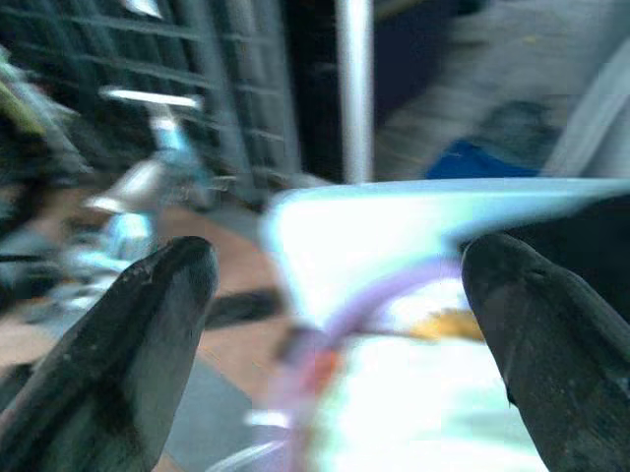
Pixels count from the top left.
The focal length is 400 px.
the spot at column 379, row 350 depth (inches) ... 12
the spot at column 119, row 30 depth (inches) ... 44
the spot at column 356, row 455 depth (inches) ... 10
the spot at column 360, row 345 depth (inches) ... 12
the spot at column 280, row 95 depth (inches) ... 38
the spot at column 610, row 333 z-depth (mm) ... 62
